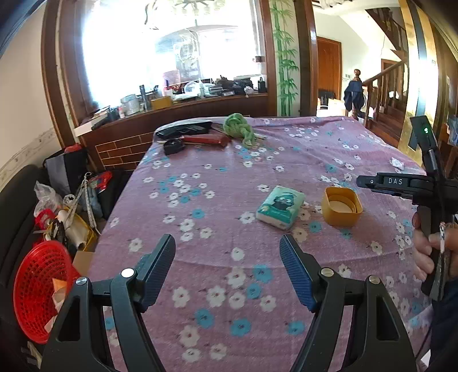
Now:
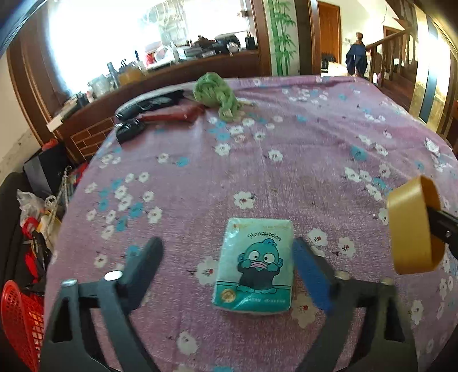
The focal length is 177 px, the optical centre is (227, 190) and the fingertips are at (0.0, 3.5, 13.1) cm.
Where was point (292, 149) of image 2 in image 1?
[289, 165]
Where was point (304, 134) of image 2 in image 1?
[297, 157]
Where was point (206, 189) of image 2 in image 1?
[241, 183]
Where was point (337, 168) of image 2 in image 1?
[316, 175]
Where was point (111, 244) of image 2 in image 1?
[178, 209]
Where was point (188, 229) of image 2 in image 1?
[233, 199]
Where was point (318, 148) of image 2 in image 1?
[305, 166]
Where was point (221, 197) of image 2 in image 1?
[250, 186]
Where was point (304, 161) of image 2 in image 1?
[296, 172]
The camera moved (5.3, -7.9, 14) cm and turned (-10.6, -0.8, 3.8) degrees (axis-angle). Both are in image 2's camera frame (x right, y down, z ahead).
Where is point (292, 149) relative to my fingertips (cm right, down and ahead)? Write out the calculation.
Match in image 1: (289, 165)
Lens distortion: small
With the camera's turn undone = (289, 165) rotated by (10.6, 0.8, -3.8) degrees = (292, 126)
Shift in y = 126 − 149 = -23 px
Pixels from centre = 126 − 190 = -64 px
Depth = (focal length × move down − pixels from centre × move ahead) ÷ shift = (177 × (-7.9) − (-64) × 14) ÷ (-23) = (-1398.3 − (-896)) ÷ (-23) = -502.3 ÷ (-23) = 21.8 cm
Right of the camera ≈ 8.6 cm
Down from the camera ≈ -5.5 cm
Offset = (right, down, depth) − fingertips = (8.6, -5.5, 21.8) − (0.0, 3.5, 13.1) = (8.6, -9.0, 8.7) cm
Between the fingers? no
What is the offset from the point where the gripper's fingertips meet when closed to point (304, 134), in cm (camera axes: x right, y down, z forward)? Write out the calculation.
Match in image 1: (297, 157)
Lens distortion: too large to triangulate
Depth ≈ 24.5 cm
Right of the camera ≈ 12.0 cm
Down from the camera ≈ -8.7 cm
Offset = (right, down, depth) − fingertips = (12.0, -8.7, 24.5) − (0.0, 3.5, 13.1) = (12.0, -12.2, 11.4) cm
Between the fingers? no
